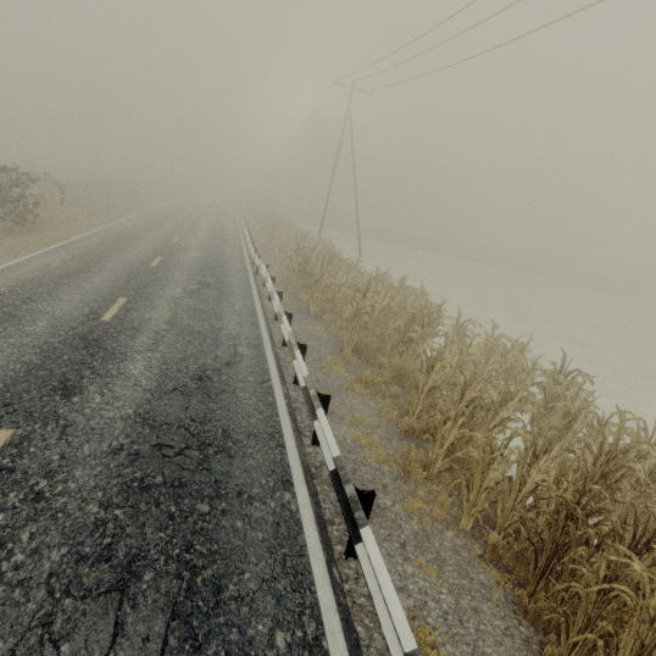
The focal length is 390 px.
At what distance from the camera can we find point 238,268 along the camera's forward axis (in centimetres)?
1670

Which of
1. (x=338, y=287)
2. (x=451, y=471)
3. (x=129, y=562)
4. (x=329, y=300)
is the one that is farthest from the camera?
(x=338, y=287)

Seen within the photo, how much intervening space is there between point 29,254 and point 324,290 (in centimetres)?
1007

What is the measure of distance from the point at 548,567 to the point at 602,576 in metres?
0.78

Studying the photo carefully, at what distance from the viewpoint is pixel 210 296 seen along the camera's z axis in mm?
11809

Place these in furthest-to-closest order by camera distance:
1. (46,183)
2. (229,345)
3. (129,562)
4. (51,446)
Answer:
(46,183) > (229,345) > (51,446) > (129,562)

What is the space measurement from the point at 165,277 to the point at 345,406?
823 cm

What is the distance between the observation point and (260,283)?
51.4ft

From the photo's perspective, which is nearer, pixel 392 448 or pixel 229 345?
pixel 392 448

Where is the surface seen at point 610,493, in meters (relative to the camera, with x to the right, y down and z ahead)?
(3.00, 1.76, 4.32)

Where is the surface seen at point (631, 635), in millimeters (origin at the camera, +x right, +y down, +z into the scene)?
(2395, 2440, 3226)

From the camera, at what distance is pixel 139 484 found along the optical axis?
4368 millimetres

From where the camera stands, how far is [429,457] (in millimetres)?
6171

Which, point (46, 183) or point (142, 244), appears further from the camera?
point (46, 183)

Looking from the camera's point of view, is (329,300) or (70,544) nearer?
(70,544)

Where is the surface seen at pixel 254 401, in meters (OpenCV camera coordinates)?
(-1.29, 1.28, 6.74)

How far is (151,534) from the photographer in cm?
383

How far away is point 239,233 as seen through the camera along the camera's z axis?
28.5m

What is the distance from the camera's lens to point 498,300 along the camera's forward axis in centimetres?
2918

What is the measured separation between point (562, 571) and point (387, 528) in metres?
1.86
